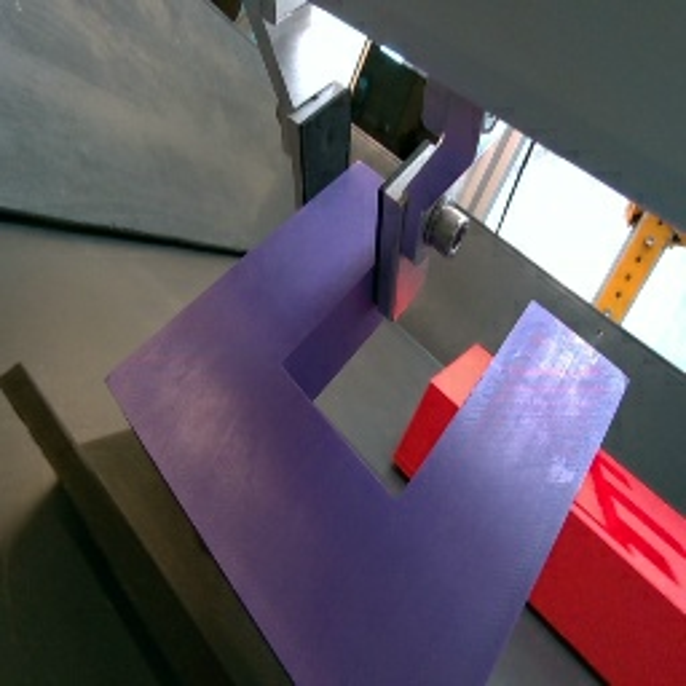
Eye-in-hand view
Q1. Determine whether the spot at column 486, row 269 is positioned at a distance of less than 30 cm from the camera. (yes/no)
A1. no

Q2. Tell me which of the spot at column 108, row 507 and the spot at column 242, row 280 sits nearer to the lens.
A2. The spot at column 108, row 507 is closer to the camera.

Q3. What distance separates the spot at column 424, row 572 from the camera?
A3. The depth is 12.9 cm.

Q4. Distance between the spot at column 108, row 507 and the spot at column 242, row 280 please
A4. 9.8 cm

